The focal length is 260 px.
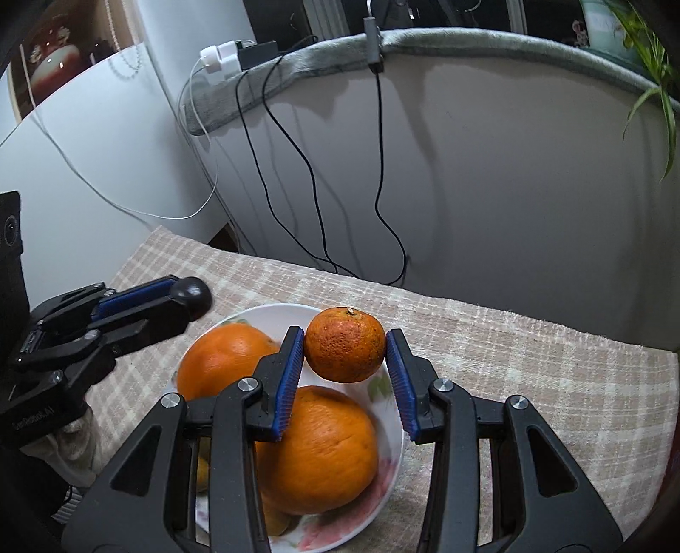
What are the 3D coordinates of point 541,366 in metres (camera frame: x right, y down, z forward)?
(0.140, 0.069, 0.136)

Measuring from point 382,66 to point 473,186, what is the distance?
17.8 centimetres

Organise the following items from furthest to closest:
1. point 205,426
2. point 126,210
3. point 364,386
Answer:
point 126,210 > point 364,386 > point 205,426

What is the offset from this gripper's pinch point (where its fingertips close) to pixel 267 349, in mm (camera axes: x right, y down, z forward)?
(-45, 10, 15)

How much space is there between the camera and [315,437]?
90mm

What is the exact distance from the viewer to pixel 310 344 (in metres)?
0.110

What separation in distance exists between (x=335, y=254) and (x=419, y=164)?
10.71 inches

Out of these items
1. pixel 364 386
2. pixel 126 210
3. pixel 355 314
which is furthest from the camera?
pixel 126 210

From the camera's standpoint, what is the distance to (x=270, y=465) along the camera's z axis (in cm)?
8.3

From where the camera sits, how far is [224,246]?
25.03 inches

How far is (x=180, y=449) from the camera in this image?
0.162 ft

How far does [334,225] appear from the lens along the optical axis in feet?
1.531

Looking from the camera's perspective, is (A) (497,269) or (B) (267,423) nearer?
(B) (267,423)

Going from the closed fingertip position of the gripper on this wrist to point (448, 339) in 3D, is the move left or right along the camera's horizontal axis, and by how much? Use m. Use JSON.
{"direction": "right", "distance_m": 0.076}

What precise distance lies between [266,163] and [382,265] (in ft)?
0.926

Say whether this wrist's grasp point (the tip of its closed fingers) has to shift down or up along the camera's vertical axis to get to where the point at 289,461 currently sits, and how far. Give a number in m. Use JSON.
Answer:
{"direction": "down", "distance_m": 0.041}

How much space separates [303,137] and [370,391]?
34.3 cm

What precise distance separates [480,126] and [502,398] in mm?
258

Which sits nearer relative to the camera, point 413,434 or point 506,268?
point 413,434

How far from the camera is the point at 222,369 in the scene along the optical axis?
125 mm

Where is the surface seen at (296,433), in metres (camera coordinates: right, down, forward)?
(-0.019, 0.068, 0.092)

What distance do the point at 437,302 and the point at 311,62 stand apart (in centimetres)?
29.3

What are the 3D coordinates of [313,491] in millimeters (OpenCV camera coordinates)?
(-12, 89, 76)

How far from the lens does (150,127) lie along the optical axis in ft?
1.195

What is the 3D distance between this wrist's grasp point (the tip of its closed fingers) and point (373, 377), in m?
0.033

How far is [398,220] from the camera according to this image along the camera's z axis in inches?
15.25
